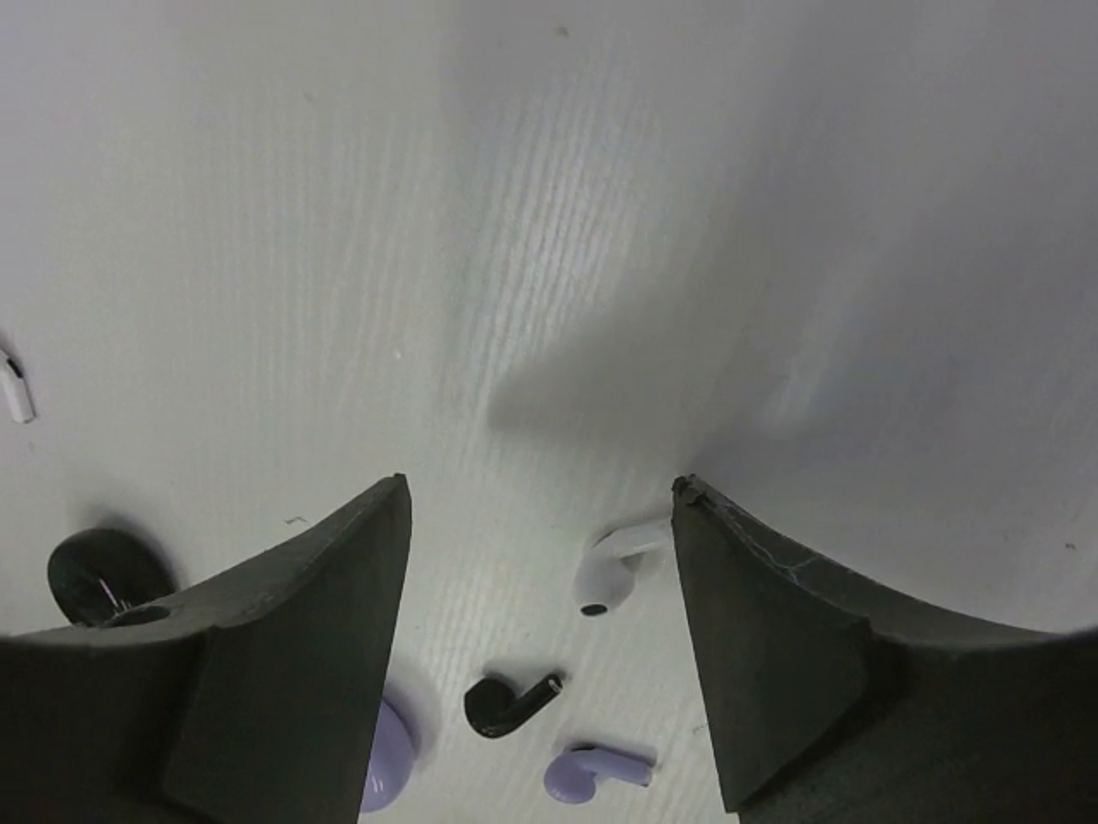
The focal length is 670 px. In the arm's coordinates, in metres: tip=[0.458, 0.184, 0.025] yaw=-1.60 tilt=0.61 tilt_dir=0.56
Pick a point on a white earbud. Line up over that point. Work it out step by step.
White earbud: pixel (604, 579)
Where the gripper would land: (563, 462)
Offset right in the image ≈ 0.012 m
Offset up in the image ≈ -0.032 m
Image right, in the arm's axes = (cos(yaw), sin(yaw)) = (cos(-1.60), sin(-1.60)) = (-0.029, -1.000)
Image up, in the arm's axes = (-sin(yaw), cos(yaw)) = (1.000, -0.029)
Move = offset right · image right + offset up · image up = 0.012 · (-0.029, -1.000) + (-0.032) · (1.000, -0.029) = (-0.032, -0.011) m
New position = tip + move = (0.458, 0.184) + (-0.032, -0.011) = (0.426, 0.173) m
Distance to move = √((-0.032)² + (-0.011)²) = 0.034 m
Lined up before the move (within 0.02 m)? 0.034 ≥ 0.02, so no
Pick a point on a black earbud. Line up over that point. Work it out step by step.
Black earbud: pixel (498, 711)
Where the gripper would land: (563, 462)
Offset right in the image ≈ -0.018 m
Offset up in the image ≈ -0.083 m
Image right, in the arm's axes = (cos(yaw), sin(yaw)) = (cos(-1.60), sin(-1.60)) = (-0.029, -1.000)
Image up, in the arm's axes = (-sin(yaw), cos(yaw)) = (1.000, -0.029)
Move = offset right · image right + offset up · image up = -0.018 · (-0.029, -1.000) + (-0.083) · (1.000, -0.029) = (-0.082, 0.020) m
New position = tip + move = (0.458, 0.184) + (-0.082, 0.020) = (0.376, 0.204) m
Distance to move = √((-0.082)² + 0.020²) = 0.084 m
Lined up before the move (within 0.02 m)? 0.084 ≥ 0.02, so no
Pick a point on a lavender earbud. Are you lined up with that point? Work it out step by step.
Lavender earbud: pixel (573, 771)
Where the gripper would land: (563, 462)
Offset right in the image ≈ 0.006 m
Offset up in the image ≈ -0.099 m
Image right, in the arm's axes = (cos(yaw), sin(yaw)) = (cos(-1.60), sin(-1.60)) = (-0.029, -1.000)
Image up, in the arm's axes = (-sin(yaw), cos(yaw)) = (1.000, -0.029)
Move = offset right · image right + offset up · image up = 0.006 · (-0.029, -1.000) + (-0.099) · (1.000, -0.029) = (-0.099, -0.003) m
New position = tip + move = (0.458, 0.184) + (-0.099, -0.003) = (0.359, 0.181) m
Distance to move = √((-0.099)² + (-0.003)²) = 0.099 m
Lined up (within 0.02 m)? 0.099 ≥ 0.02, so no
